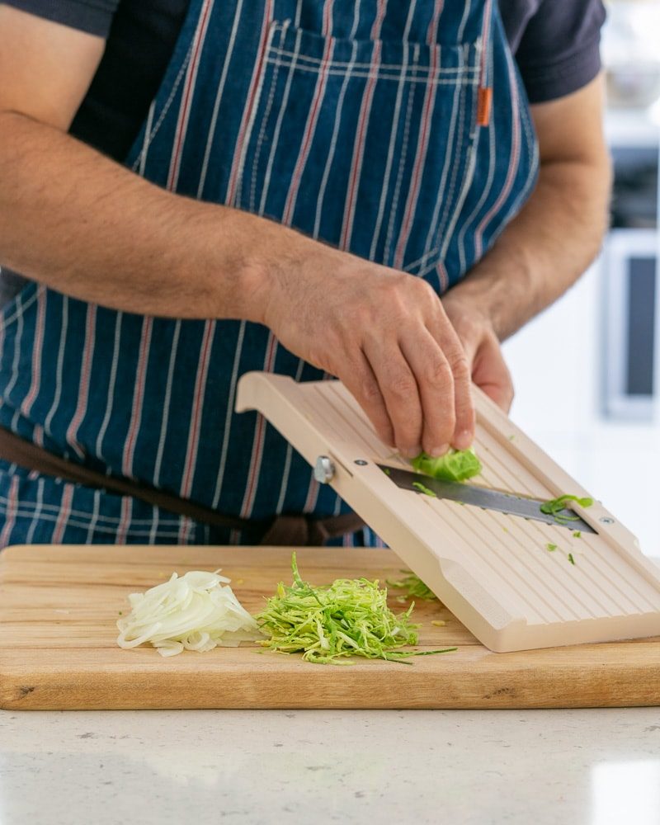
* **true width of the apron pocket:** 5.2 inches
* **the sliced onion pile at (186, 616) major axis length:** 2.4 inches
